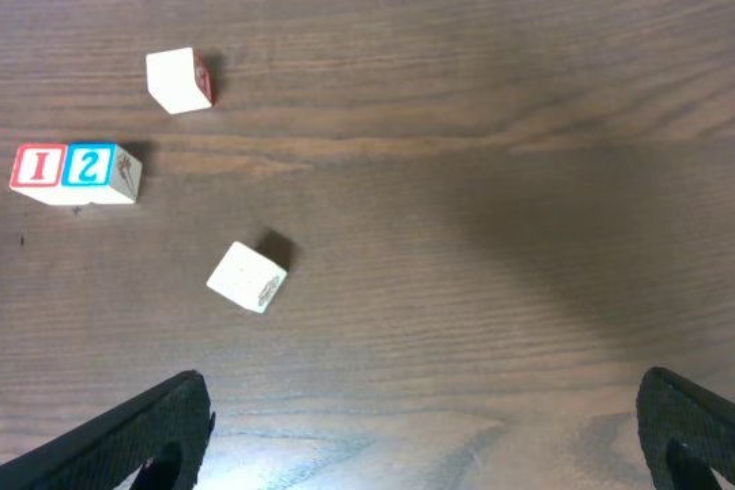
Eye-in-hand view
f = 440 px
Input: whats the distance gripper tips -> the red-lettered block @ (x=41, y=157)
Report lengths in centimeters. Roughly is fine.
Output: 31 centimeters.
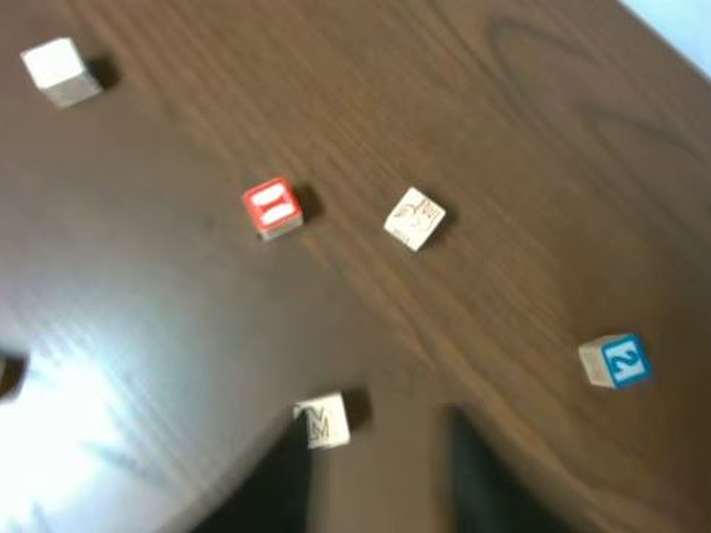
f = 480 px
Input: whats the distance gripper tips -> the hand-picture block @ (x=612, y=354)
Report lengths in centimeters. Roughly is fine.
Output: 29 centimeters.
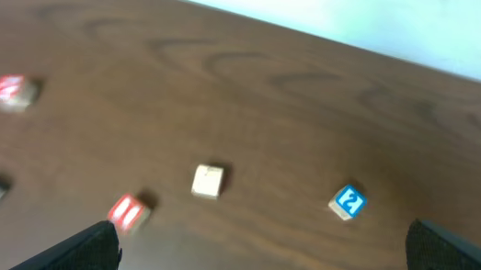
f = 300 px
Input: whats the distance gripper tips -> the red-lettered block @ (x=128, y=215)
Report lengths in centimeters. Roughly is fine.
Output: 29 centimeters.
